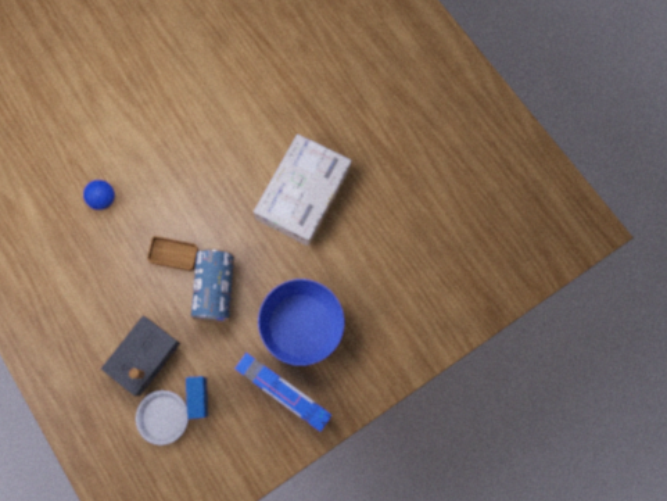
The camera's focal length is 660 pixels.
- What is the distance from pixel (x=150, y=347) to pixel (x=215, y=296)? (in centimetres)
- 14.2 centimeters.
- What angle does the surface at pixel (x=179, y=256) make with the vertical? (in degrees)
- 90°.
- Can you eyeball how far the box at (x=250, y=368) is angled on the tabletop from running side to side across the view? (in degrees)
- 35°.
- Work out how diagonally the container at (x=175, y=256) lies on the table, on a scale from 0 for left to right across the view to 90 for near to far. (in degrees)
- 11°.
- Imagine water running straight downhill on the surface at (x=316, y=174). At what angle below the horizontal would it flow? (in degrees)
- 0°.
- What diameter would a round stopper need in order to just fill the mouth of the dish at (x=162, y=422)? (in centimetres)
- 8.2 centimeters.
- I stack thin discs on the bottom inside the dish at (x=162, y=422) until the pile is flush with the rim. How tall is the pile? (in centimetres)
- 1.2 centimeters.
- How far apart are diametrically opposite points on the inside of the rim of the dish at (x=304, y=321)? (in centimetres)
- 14.2 centimeters.
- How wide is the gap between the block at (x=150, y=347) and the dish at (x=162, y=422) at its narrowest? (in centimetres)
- 1.1 centimeters.
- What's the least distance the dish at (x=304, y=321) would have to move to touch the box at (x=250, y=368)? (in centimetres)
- 2.3 centimeters.
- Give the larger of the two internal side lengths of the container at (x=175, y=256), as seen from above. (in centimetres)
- 8.1 centimeters.
